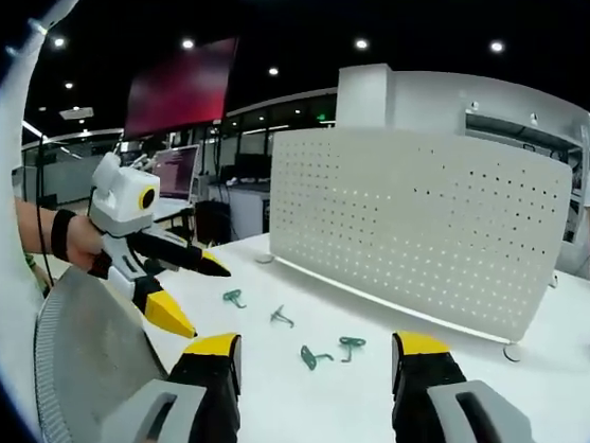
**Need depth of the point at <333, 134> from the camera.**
I'd say 18.6 inches.

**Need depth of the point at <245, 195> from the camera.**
I'd say 98.8 inches.

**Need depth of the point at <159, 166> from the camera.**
I'd say 35.6 inches.

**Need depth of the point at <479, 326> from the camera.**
I'd say 11.6 inches.

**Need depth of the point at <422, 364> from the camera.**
I'd say 2.4 inches.

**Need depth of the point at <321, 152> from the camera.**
I'd say 19.8 inches.

